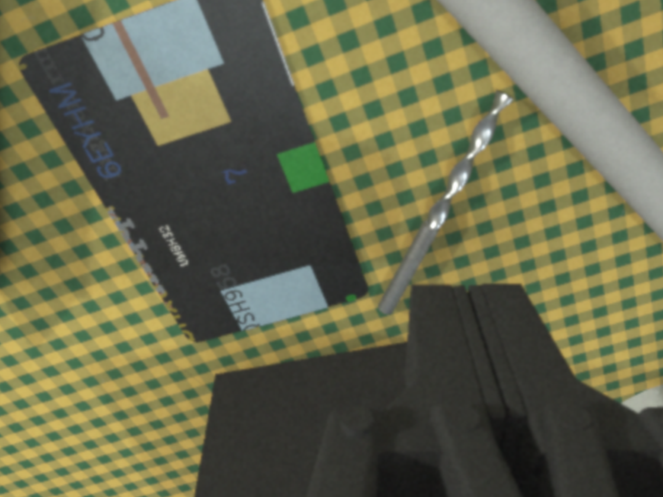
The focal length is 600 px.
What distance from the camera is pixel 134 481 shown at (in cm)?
20.7

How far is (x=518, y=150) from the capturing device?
5.59 inches

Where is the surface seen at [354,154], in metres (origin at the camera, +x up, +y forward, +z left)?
(0.022, 0.141, -0.005)

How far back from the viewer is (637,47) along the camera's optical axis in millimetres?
129

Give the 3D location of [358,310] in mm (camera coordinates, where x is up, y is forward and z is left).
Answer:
(-17, 168, -8)

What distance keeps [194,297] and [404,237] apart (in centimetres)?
5.9

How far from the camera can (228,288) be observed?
0.16m

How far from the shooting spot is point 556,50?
117mm

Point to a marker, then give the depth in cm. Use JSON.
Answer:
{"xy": [553, 74], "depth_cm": 11.9}

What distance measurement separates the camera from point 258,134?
13.6 cm

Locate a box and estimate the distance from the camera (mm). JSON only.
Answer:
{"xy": [276, 468], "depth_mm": 147}

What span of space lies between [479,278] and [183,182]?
82mm

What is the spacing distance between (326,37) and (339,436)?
0.08m

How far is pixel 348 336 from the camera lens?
0.17 m

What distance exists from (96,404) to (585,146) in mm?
156

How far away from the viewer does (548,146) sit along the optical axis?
142 mm

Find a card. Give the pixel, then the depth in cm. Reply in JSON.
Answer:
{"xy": [204, 159], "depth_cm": 13.9}
